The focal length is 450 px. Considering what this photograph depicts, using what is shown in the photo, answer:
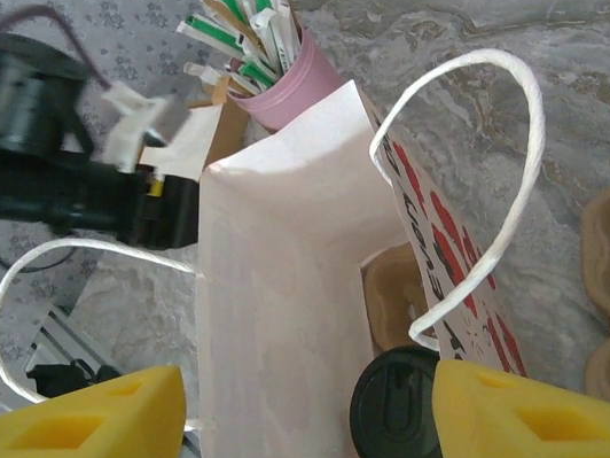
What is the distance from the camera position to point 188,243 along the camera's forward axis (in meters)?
0.374

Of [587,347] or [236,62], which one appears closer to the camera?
[587,347]

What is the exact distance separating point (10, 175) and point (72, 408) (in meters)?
0.275

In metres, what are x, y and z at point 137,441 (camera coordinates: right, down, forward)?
(-0.026, 0.033, 0.071)

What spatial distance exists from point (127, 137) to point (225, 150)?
312 millimetres

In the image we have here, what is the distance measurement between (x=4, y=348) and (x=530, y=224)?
820 mm

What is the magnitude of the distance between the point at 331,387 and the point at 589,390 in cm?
17.3

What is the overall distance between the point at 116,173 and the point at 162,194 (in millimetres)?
38

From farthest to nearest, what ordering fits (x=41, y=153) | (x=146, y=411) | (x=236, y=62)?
(x=236, y=62), (x=41, y=153), (x=146, y=411)

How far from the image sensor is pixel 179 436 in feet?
0.306

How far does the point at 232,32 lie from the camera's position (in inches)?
18.91

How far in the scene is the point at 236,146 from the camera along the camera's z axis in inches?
26.67

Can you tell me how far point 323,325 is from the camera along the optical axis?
0.346m

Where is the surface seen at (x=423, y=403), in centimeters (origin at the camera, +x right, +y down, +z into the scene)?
(7.3, 10.7, 27.8)

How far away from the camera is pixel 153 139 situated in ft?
1.203

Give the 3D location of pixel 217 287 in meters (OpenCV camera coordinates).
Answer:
(-0.050, 0.033, 0.256)

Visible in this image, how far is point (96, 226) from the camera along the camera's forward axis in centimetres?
34.1

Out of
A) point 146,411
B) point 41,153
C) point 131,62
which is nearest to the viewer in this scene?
point 146,411

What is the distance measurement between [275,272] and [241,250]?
3.7 centimetres

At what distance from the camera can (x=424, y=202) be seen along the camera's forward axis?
25.9cm

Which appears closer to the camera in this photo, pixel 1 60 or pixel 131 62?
pixel 1 60

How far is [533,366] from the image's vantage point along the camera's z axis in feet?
1.233

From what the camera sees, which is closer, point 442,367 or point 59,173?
point 442,367
